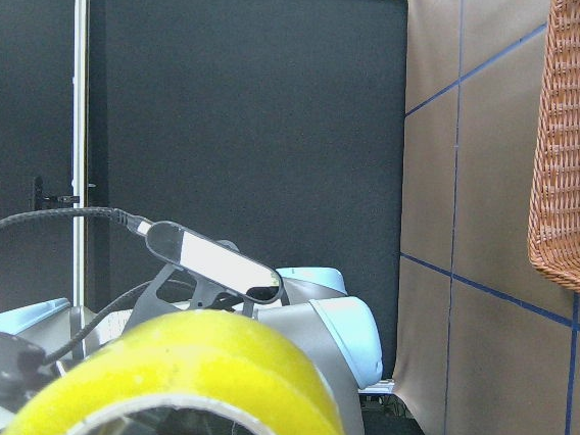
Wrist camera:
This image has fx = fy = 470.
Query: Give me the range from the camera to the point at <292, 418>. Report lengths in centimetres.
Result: 11.0 centimetres
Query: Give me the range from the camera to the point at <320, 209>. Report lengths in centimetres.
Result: 136.5 centimetres
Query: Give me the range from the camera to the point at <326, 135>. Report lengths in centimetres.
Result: 135.6 centimetres
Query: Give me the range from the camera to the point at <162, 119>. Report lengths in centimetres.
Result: 133.1 centimetres
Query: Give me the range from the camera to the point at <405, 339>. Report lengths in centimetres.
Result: 129.5 centimetres
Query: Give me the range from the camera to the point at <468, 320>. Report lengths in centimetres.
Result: 89.5 centimetres
